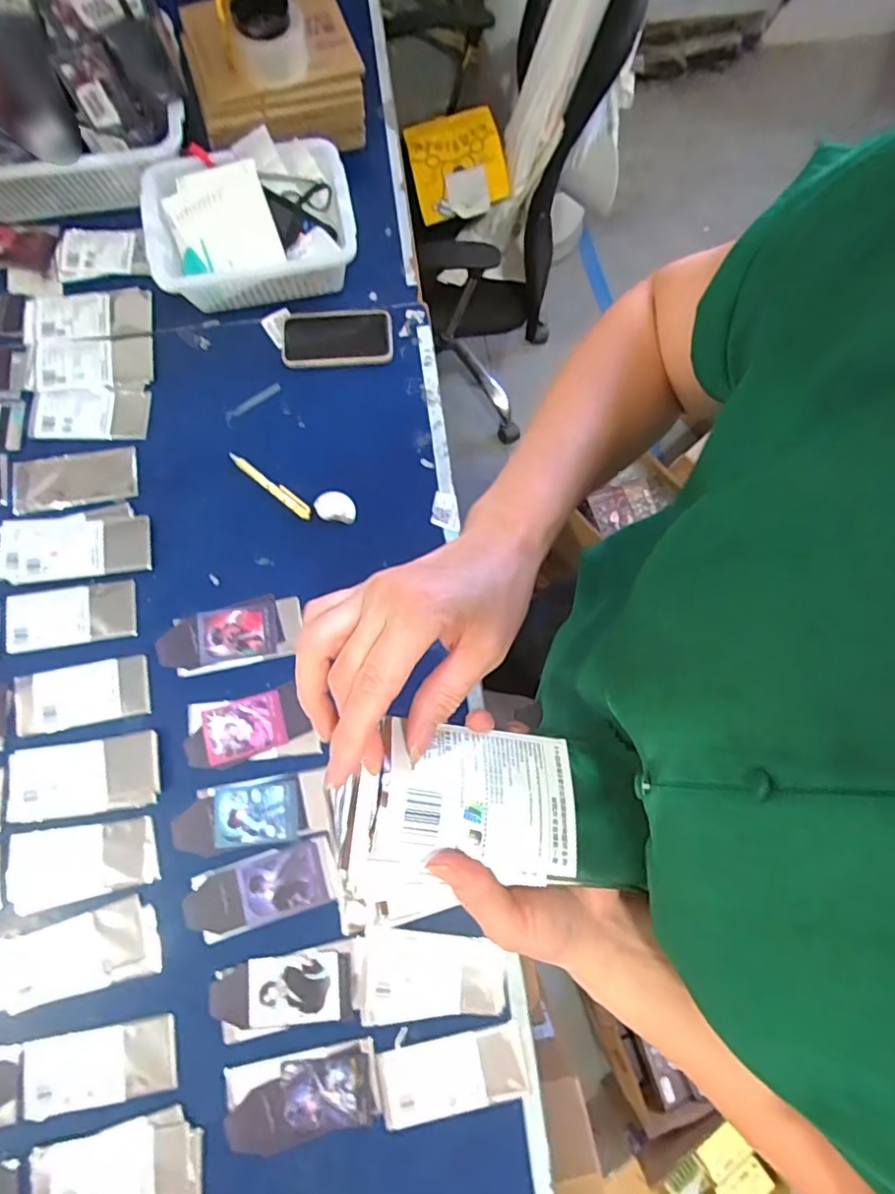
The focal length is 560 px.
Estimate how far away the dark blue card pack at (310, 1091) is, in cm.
58.8
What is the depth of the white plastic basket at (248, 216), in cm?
75.7
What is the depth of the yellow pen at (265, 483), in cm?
72.6
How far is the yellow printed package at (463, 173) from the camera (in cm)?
111.0
